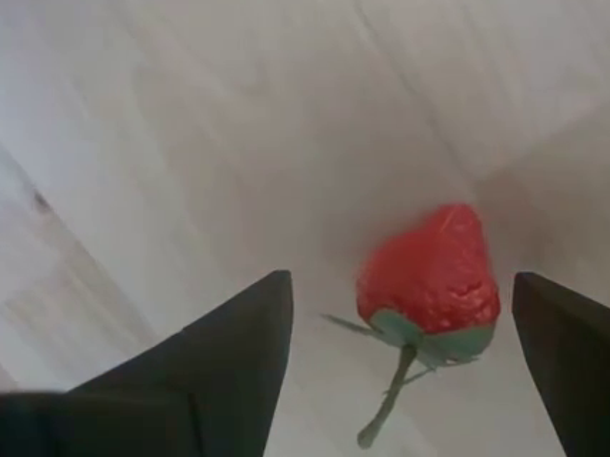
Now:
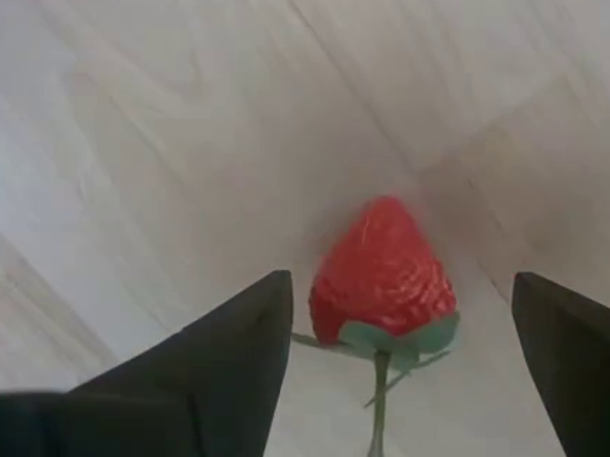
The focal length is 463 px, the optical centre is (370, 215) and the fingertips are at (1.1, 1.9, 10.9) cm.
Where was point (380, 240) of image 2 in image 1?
[440, 244]
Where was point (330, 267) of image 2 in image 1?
[382, 268]
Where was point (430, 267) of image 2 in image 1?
[482, 273]
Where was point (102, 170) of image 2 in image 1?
[163, 165]
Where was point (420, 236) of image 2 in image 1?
[478, 242]
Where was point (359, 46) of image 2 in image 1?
[422, 54]
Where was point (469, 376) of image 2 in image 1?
[501, 376]
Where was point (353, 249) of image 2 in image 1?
[406, 251]
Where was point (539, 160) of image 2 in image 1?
[595, 176]
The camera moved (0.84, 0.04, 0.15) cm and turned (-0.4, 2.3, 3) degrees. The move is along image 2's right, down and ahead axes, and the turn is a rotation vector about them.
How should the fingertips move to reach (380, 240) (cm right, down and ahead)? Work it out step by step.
Same point in image 1: (440, 244)
Lens distortion: small
With the camera's turn undone = (440, 244) rotated by (0.4, -2.3, -3) degrees = (422, 237)
Shift in x = 422 − 380 = 42 px
Pixels from centre = 422 − 370 = 52 px
Depth = (focal length × move right − pixels from centre × move ahead) / shift = (463 × 0.84 − 52 × 0.15) / 42 = (388.92 − 7.8) / 42 = 381.12 / 42 = 9.1 cm
Right of the camera = (x − centre x) × depth / focal length = (380 − 370) × 9.1 / 463 = 0.2 cm
Down from the camera = (y − centre y) × depth / focal length = (240 − 215) × 9.1 / 463 = 0.5 cm
From the fingertips = (right, down, depth) − fingertips = (0.2, 0.5, 9.1) − (1.1, 1.9, 10.9) = (-0.9, -1.4, -1.8) cm
Between the fingers? no
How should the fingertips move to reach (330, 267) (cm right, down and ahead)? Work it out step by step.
Same point in image 1: (382, 268)
Lens distortion: small
With the camera's turn undone = (382, 268) rotated by (0.4, -2.3, -3) degrees = (366, 264)
Shift in x = 366 − 330 = 36 px
Pixels from centre = 366 − 370 = -4 px
Depth = (focal length × move right − pixels from centre × move ahead) / shift = (463 × 0.84 − (-4) × 0.15) / 36 = (388.92 − (-0.6)) / 36 = 389.52 / 36 = 10.8 cm
Right of the camera = (x − centre x) × depth / focal length = (330 − 370) × 10.8 / 463 = -0.9 cm
Down from the camera = (y − centre y) × depth / focal length = (267 − 215) × 10.8 / 463 = 1.2 cm
From the fingertips = (right, down, depth) − fingertips = (-0.9, 1.2, 10.8) − (1.1, 1.9, 10.9) = (-2.0, -0.7, -0.1) cm
Between the fingers? yes
